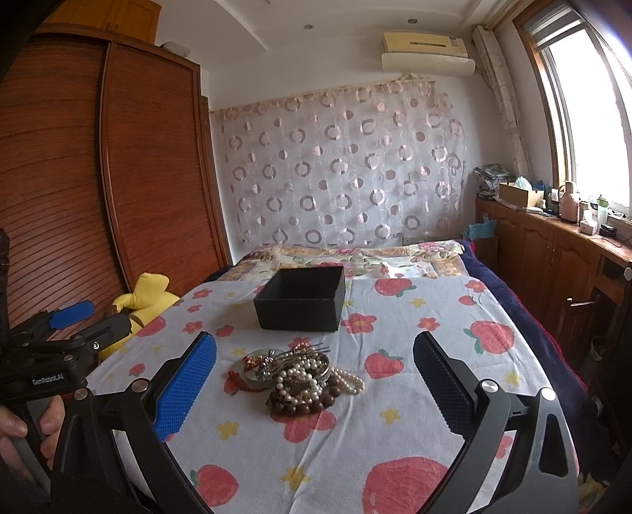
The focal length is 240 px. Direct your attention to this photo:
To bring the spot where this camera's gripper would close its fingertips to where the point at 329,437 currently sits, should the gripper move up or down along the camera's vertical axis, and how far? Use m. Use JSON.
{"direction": "down", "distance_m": 0.129}

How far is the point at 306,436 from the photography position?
19.7 cm

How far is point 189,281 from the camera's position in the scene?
119.1 centimetres

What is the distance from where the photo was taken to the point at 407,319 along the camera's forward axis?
1.177 feet

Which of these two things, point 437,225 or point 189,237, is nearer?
point 189,237

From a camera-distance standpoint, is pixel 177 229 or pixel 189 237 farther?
pixel 189 237

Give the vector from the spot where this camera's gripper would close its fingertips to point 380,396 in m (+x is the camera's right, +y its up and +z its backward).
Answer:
(0.070, -0.105, -0.103)

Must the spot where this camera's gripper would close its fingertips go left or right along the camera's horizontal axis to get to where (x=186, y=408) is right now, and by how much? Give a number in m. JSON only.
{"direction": "left", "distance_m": 0.052}

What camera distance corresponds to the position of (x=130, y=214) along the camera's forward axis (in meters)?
0.794

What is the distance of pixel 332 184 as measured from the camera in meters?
2.115

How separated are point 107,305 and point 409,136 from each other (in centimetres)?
237.3

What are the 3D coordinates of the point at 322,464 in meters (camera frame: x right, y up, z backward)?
(0.006, -0.177, -0.165)

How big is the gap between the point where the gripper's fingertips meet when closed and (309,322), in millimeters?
233

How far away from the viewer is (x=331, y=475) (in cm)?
15.2

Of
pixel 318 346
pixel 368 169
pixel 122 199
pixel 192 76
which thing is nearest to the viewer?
pixel 318 346

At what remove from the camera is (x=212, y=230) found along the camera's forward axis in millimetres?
1416

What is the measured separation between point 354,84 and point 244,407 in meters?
2.385

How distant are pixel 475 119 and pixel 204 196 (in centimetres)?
238.4

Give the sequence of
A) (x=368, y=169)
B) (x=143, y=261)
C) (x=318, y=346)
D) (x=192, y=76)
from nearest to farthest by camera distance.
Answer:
(x=318, y=346)
(x=143, y=261)
(x=192, y=76)
(x=368, y=169)

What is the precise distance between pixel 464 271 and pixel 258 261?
115.3 centimetres

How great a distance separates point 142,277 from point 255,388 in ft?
2.115

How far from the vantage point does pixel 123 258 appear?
754mm

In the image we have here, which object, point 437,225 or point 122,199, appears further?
point 437,225

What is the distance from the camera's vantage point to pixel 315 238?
233.2cm

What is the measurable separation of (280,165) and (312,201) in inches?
18.19

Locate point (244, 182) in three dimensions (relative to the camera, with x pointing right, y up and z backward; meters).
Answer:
(-0.698, 0.830, -2.249)

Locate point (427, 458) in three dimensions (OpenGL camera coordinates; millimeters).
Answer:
(100, -171, -148)
